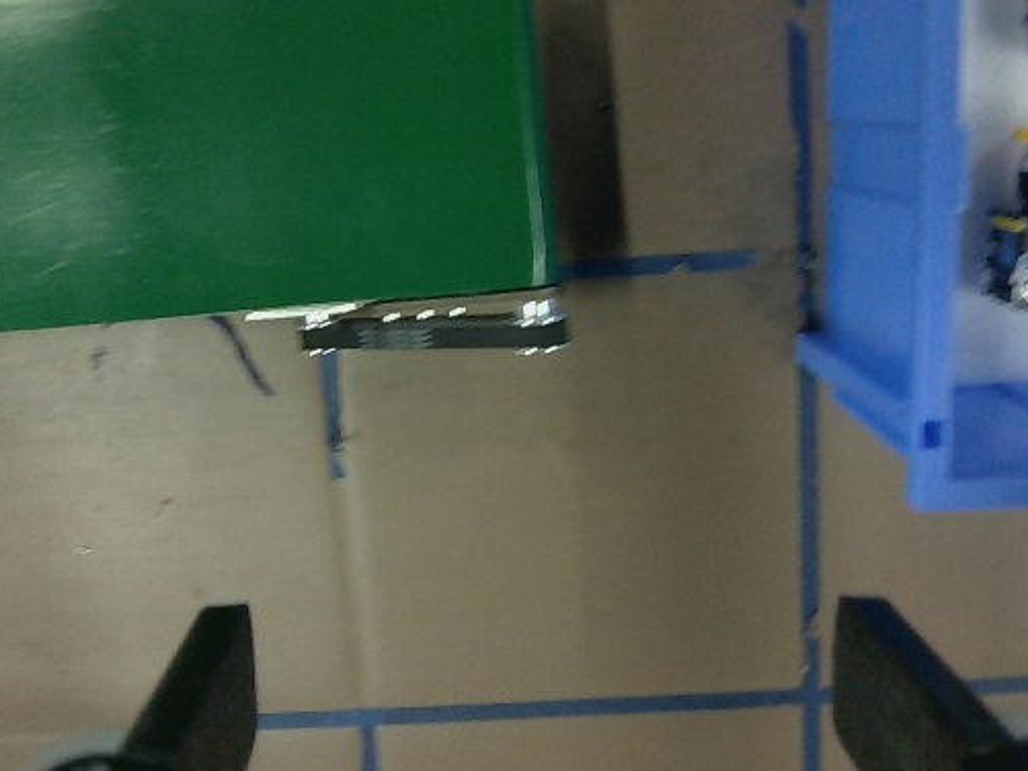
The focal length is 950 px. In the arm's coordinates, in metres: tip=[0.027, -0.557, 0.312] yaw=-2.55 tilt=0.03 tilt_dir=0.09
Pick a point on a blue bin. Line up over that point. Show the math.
Blue bin: pixel (994, 396)
Spot straight below the gripper: (511, 356)
Error right in the picture ≈ 0.223 m
Error up in the picture ≈ -0.029 m
Picture right, in the arm's axes = (cos(yaw), sin(yaw)) = (cos(-2.55), sin(-2.55)) = (-0.830, -0.558)
Picture up, in the arm's axes = (-sin(yaw), cos(yaw)) = (0.558, -0.830)
Move = error right × picture right + error up × picture up = 0.223 × (-0.830, -0.558) + (-0.029) × (0.558, -0.830) = (-0.201, -0.100) m
New position = tip + move = (0.027, -0.557) + (-0.201, -0.100) = (-0.174, -0.657) m
Distance to move = √((-0.201)² + (-0.100)²) = 0.225 m
Lined up to begin with (within 0.02 m)? 0.225 ≥ 0.02, so no
